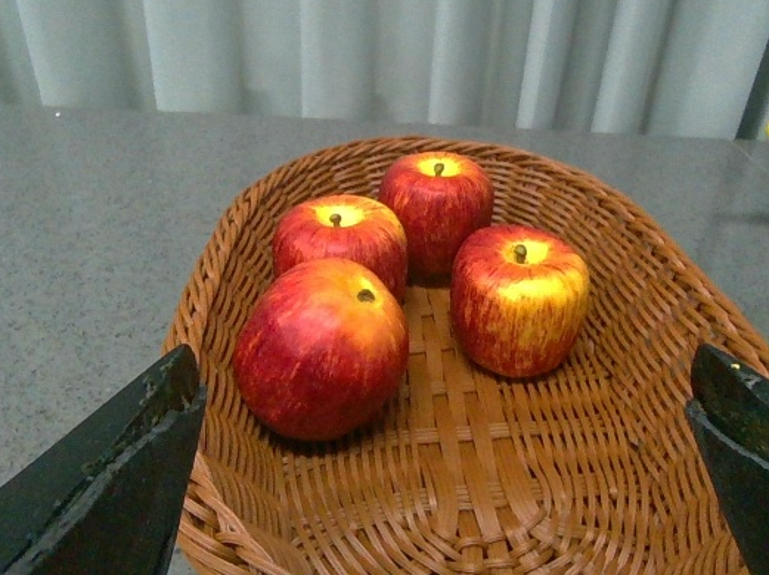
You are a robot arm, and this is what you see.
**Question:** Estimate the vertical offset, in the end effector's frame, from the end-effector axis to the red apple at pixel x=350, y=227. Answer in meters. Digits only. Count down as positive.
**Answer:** 0.077

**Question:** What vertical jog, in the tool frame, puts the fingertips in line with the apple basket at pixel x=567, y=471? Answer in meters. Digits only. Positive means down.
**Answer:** 0.144

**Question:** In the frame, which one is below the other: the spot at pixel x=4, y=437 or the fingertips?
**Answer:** the spot at pixel x=4, y=437

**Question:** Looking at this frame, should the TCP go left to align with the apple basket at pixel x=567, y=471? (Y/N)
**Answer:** N

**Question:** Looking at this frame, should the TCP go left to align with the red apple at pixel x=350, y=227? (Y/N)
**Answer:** Y

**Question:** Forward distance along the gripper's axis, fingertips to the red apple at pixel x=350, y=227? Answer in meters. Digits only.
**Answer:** 0.179

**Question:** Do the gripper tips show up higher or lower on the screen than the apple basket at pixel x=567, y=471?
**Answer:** higher

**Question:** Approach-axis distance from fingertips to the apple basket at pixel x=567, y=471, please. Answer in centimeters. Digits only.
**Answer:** 8.7

